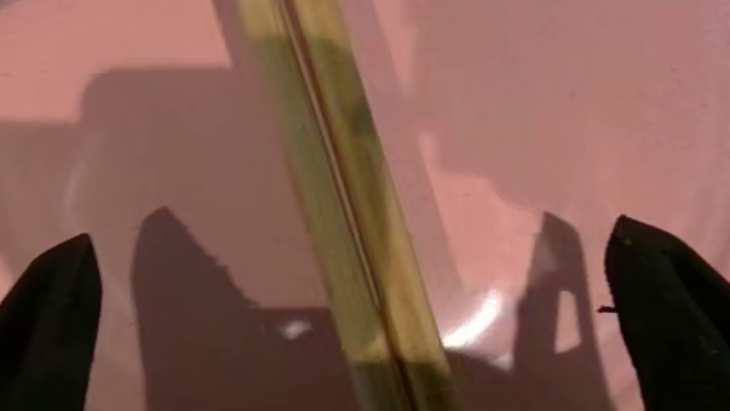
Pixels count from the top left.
Operator: distance camera pixel (527, 193)
Give it in inches. Leave out the unit.
Robot: 6.1
Operator: Could you tell me how far apart pixel (527, 193) and pixel (729, 203) really are, in inches? Leave out the unit.
Robot: 1.5
Operator: Tell me the distance between the camera and pixel (661, 113). Give it in inches. Leave out the unit.
Robot: 6.3
Operator: For this image, determine the depth of pixel (434, 68). Give it in inches. Leave out the unit.
Robot: 6.3
Operator: Depth of pixel (643, 51) from the viewer, in inches? Leave out the unit.
Robot: 6.3
